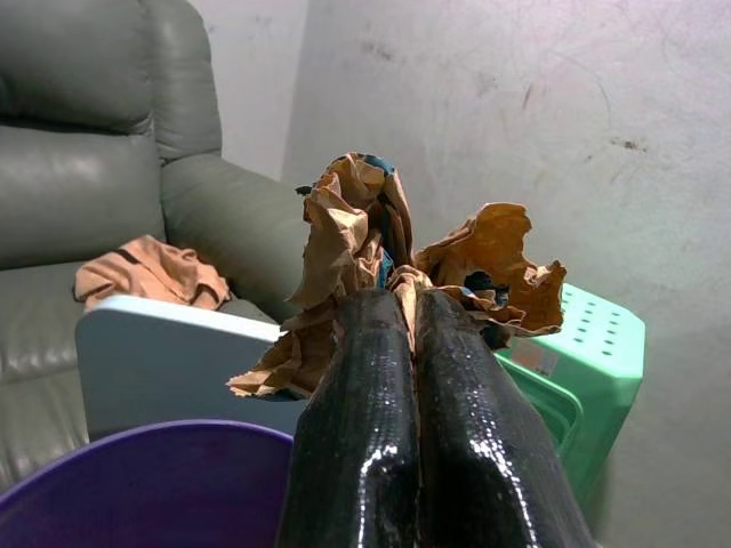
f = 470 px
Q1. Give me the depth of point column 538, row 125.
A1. Around 917 millimetres.

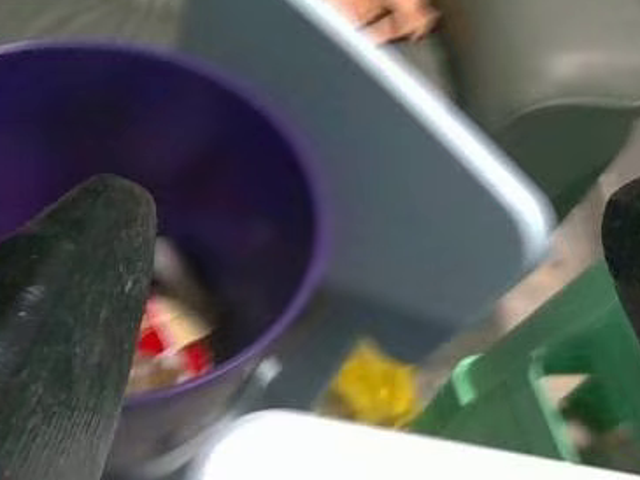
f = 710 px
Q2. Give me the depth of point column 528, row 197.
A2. Around 442 millimetres.

